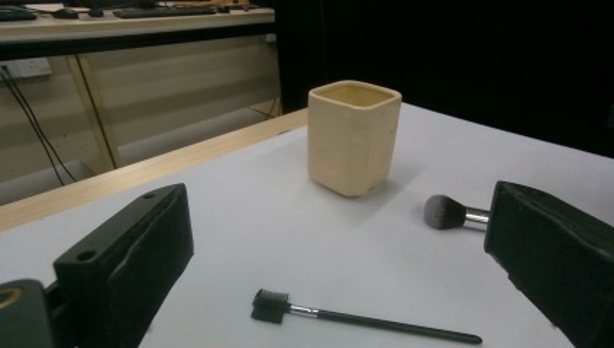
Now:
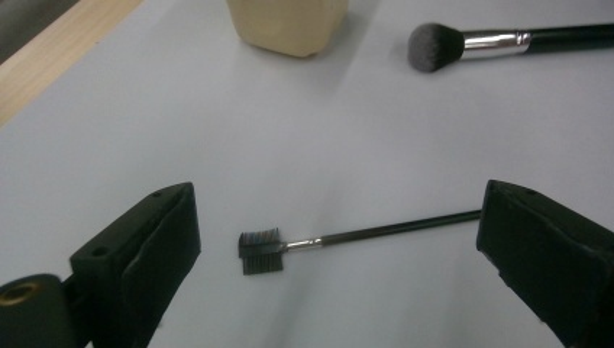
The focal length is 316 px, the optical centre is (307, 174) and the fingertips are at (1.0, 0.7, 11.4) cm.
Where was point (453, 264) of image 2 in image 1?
out of view
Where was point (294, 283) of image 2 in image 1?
[287, 338]
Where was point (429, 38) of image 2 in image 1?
[438, 203]
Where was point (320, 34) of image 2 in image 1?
[362, 183]
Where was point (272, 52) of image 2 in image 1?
[328, 189]
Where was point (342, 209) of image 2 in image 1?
[341, 298]
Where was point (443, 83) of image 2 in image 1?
[448, 239]
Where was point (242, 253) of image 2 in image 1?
[255, 301]
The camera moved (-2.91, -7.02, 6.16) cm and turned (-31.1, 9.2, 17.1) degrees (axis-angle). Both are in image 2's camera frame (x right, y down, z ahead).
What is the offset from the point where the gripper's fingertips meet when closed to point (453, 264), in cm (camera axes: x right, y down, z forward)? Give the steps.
Same point in image 1: out of view, so can't triangulate
Depth ~ 17.8 cm
Right of the camera = (x - centre x) * depth / focal length = (453 - 307) * 17.8 / 316 = 8.2 cm
Down from the camera = (y - centre y) * depth / focal length = (264 - 174) * 17.8 / 316 = 5.1 cm
Offset = (right, down, depth) - fingertips = (8.2, 5.1, 17.8) - (1.0, 0.7, 11.4) = (7.2, 4.4, 6.4) cm
Is that point where the fingertips would close? no
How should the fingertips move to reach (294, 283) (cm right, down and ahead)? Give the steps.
Same point in image 1: (287, 338)
Lens distortion: small
Corrected for the turn = (287, 338) rotated by (31.1, -9.2, -17.1) degrees = (260, 163)
Shift in y = 163 - 283 = -120 px
Pixels from centre = 163 - 174 = -11 px
Depth = (focal length * move down - pixels from centre * move ahead) / shift = (316 * (-7.02) - (-11) * 6.16) / (-120) = (-2218.32 - (-67.76)) / (-120) = -2150.56 / (-120) = 17.9 cm
Right of the camera = (x - centre x) * depth / focal length = (294 - 307) * 17.9 / 316 = -0.7 cm
Down from the camera = (y - centre y) * depth / focal length = (283 - 174) * 17.9 / 316 = 6.2 cm
Offset = (right, down, depth) - fingertips = (-0.7, 6.2, 17.9) - (1.0, 0.7, 11.4) = (-1.7, 5.5, 6.5) cm
Is that point where the fingertips would close? no
